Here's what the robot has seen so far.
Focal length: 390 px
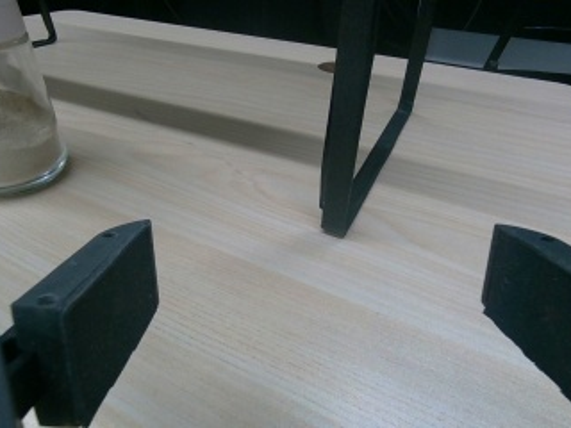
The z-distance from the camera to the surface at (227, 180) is 15.8 centimetres.
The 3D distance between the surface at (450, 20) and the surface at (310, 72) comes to 166.3 centimetres.
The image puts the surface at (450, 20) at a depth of 163.5 centimetres.
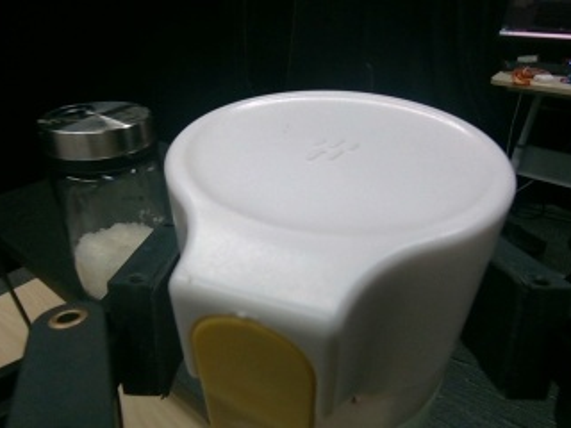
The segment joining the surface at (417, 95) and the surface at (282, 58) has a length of 90.6 centimetres.
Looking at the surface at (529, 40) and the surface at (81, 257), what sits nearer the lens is the surface at (81, 257).
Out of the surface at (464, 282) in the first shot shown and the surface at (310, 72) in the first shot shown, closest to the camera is the surface at (464, 282) in the first shot shown.
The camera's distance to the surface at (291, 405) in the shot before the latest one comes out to 8.2 centimetres.
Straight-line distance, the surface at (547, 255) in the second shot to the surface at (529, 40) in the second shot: 103.8 centimetres.
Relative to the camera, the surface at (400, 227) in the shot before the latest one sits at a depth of 13.6 centimetres.
